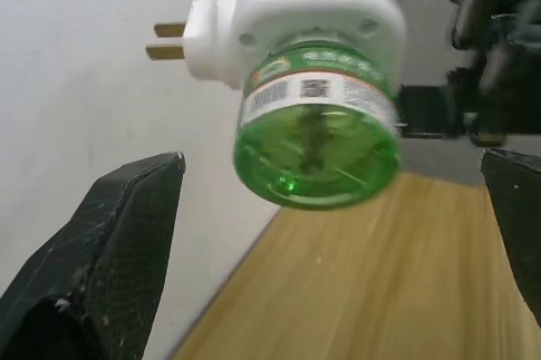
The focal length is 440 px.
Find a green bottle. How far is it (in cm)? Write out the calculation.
Position in the image: (315, 155)
Opposite edges: (316, 42), (316, 208)
Size in pixels = 208 - 42 = 166 px
Real size ~ 4.1 cm
Depth = focal length * real size / size in pixels = 440 * 4.1 / 166 = 10.9 cm
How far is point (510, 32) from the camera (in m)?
0.12
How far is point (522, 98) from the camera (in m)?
0.12
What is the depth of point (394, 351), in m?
0.37
